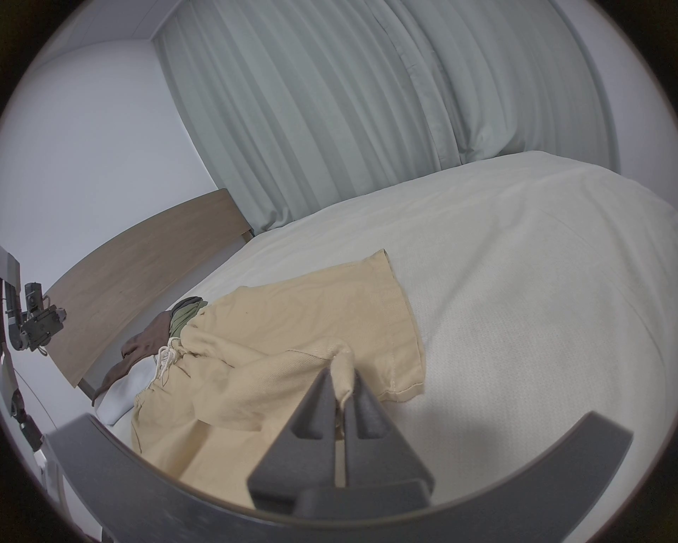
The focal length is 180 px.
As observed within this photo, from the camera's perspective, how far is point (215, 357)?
0.18 metres

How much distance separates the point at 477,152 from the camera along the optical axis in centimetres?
69.1

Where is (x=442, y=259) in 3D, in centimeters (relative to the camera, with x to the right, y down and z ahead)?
(13.7, -1.8, 21.8)

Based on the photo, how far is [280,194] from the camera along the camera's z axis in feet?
3.87

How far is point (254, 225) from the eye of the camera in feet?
4.18

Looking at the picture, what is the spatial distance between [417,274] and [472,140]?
101.2cm

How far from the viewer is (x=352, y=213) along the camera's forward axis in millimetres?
682

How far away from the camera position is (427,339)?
0.13 m

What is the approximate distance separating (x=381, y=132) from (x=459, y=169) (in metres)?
0.45

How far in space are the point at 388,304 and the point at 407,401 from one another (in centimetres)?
9.3

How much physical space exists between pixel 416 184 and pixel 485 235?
24.46 inches

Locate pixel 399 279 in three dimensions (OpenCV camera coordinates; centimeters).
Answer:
(7.7, 0.8, 22.3)

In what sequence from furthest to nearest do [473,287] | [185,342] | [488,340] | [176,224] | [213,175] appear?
1. [213,175]
2. [176,224]
3. [185,342]
4. [473,287]
5. [488,340]

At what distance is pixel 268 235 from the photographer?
1.11 m

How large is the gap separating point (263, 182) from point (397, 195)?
3.081 ft

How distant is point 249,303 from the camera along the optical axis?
265 millimetres

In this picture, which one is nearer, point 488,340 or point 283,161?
point 488,340

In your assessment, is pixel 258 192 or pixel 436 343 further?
pixel 258 192

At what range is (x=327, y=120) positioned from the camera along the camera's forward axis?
0.82 meters

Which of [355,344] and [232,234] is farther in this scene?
[232,234]

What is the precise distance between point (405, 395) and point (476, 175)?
733 millimetres

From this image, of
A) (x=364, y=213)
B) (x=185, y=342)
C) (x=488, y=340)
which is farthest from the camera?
(x=364, y=213)

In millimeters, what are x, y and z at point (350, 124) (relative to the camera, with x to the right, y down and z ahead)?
(65, -799, 821)
